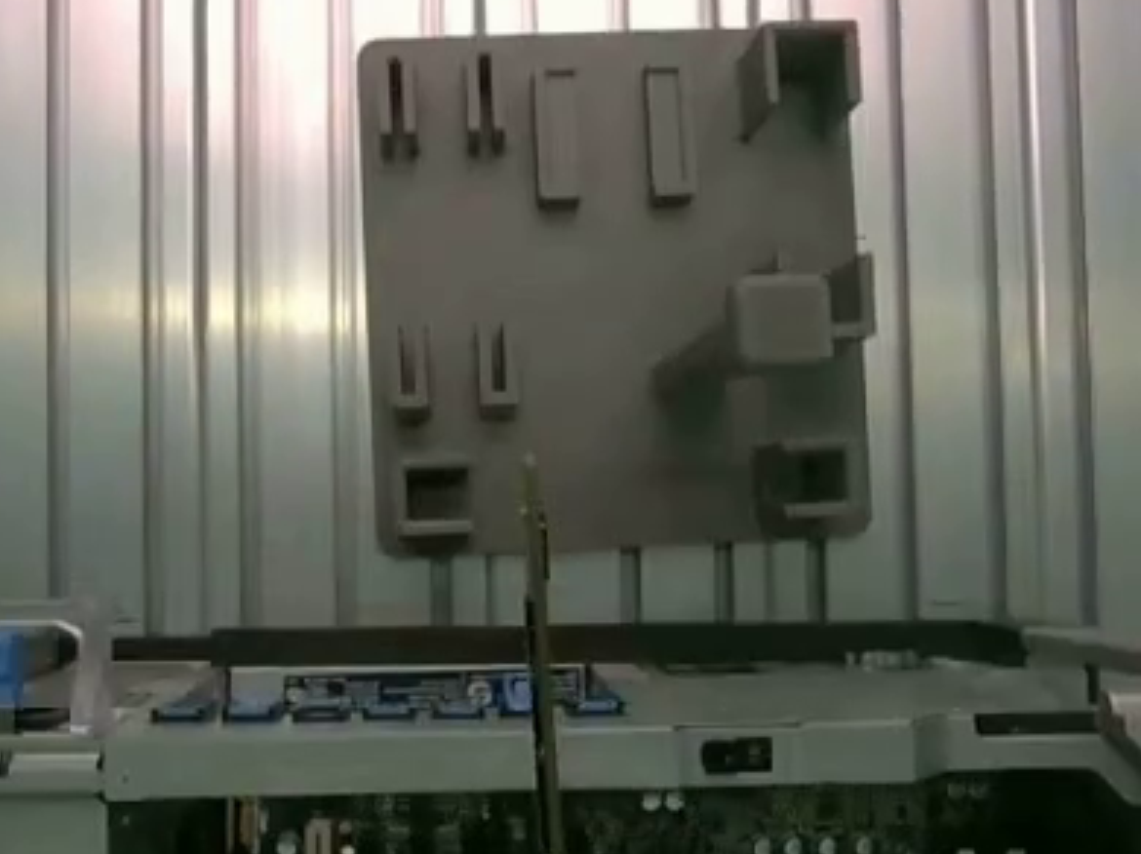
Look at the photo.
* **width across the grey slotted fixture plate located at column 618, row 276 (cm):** 19.9
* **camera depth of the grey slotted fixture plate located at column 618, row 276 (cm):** 48.2
